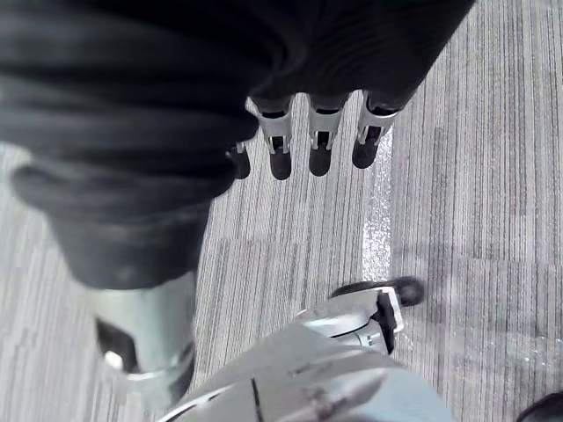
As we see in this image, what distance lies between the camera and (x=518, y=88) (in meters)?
0.491

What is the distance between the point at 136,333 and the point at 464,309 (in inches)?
22.70

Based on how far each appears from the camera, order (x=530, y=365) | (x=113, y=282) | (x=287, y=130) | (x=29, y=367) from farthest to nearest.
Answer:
1. (x=29, y=367)
2. (x=530, y=365)
3. (x=287, y=130)
4. (x=113, y=282)

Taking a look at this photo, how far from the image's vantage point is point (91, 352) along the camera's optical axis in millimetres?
818

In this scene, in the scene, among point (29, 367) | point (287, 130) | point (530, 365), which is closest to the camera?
point (287, 130)

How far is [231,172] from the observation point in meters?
0.068

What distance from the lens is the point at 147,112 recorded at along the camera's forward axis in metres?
0.051

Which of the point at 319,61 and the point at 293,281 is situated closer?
the point at 319,61

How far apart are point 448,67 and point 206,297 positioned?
75.2cm

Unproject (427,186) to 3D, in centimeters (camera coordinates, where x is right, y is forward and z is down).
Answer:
(30.2, 52.7, -6.9)

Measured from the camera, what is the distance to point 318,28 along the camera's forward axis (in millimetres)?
62

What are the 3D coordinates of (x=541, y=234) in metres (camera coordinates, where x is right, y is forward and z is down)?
(0.464, 0.457, 0.023)

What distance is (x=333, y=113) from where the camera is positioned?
0.138 meters

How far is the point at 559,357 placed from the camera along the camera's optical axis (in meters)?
0.421

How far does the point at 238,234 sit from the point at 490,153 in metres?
0.550

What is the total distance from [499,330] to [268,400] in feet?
1.770

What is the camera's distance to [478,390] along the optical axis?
0.452 metres

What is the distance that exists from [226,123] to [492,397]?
24.72 inches

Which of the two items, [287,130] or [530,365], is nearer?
[287,130]

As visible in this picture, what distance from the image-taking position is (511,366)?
44.2 centimetres

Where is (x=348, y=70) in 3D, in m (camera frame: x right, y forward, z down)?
(0.022, 0.078, -0.044)

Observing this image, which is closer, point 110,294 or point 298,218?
point 110,294

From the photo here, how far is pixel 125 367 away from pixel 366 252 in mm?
533
